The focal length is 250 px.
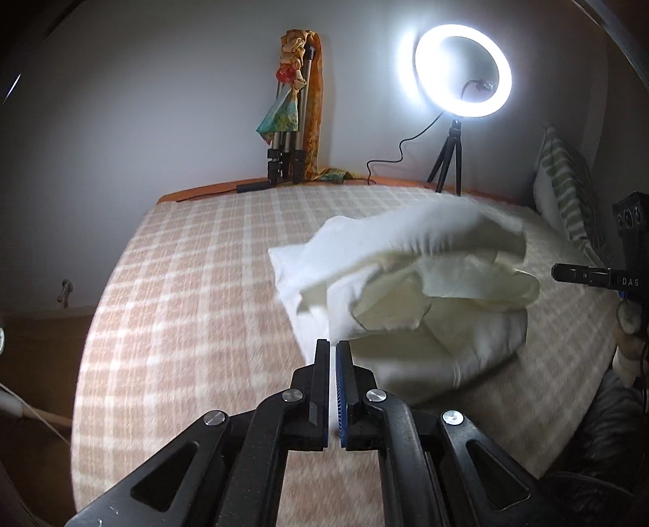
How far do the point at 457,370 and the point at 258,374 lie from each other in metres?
0.151

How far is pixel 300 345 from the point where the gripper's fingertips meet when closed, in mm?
75

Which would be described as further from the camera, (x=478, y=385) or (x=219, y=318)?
(x=219, y=318)

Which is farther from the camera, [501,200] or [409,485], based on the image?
[501,200]

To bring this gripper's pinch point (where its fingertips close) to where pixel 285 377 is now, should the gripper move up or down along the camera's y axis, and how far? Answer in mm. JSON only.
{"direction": "down", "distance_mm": 42}

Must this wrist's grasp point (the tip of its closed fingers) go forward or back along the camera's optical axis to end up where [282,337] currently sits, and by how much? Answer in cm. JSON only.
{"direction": "forward", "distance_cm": 7.9}

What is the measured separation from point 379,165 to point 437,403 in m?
0.557

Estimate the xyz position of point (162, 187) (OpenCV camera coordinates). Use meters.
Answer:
(-0.366, -0.206, 0.436)

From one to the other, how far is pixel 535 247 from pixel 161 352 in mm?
688

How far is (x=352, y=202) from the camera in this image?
16.87 inches

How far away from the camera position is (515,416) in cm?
14.7

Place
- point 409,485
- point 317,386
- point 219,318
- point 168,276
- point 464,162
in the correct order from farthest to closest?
point 464,162
point 168,276
point 219,318
point 317,386
point 409,485

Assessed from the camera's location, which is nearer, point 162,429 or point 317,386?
point 317,386

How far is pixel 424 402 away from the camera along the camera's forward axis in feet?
0.514

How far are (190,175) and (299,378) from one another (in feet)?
1.733

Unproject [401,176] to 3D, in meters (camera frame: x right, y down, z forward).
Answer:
(0.198, -0.273, 0.599)

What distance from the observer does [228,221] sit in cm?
34.9

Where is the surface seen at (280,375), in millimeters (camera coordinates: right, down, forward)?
(-36, 75, 182)

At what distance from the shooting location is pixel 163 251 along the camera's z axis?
28.7cm

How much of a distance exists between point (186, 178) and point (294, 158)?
0.243 m

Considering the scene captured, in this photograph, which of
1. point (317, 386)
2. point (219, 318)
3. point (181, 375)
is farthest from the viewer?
point (219, 318)

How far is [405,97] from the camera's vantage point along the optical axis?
448mm

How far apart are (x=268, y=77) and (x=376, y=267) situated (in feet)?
1.562

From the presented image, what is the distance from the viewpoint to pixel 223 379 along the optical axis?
0.172 metres

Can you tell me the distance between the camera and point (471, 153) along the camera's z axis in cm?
59.9

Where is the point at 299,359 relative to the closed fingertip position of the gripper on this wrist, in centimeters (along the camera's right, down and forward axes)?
(-2.2, 3.0, 6.4)

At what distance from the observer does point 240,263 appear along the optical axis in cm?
27.9
